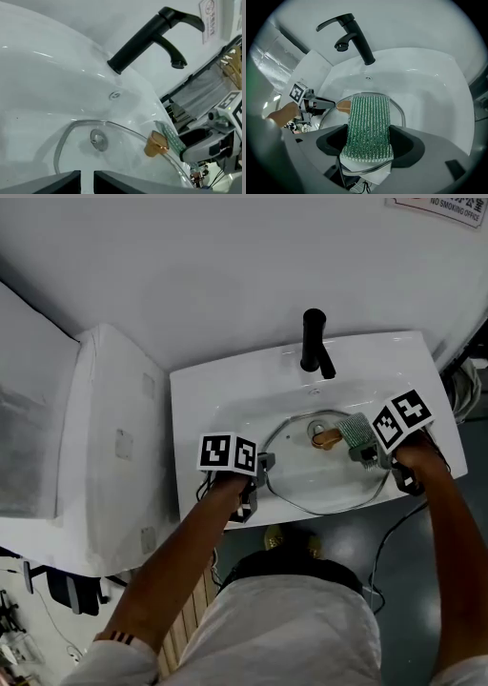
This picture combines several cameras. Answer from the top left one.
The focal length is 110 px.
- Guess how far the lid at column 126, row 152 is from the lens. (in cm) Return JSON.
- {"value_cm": 30.2}
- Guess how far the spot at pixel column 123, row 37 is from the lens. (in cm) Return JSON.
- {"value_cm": 32.6}
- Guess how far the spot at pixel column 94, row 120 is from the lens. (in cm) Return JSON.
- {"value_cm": 27.4}
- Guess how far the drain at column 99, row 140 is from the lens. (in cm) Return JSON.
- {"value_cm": 25.1}
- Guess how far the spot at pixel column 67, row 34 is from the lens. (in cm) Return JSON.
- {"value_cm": 18.1}
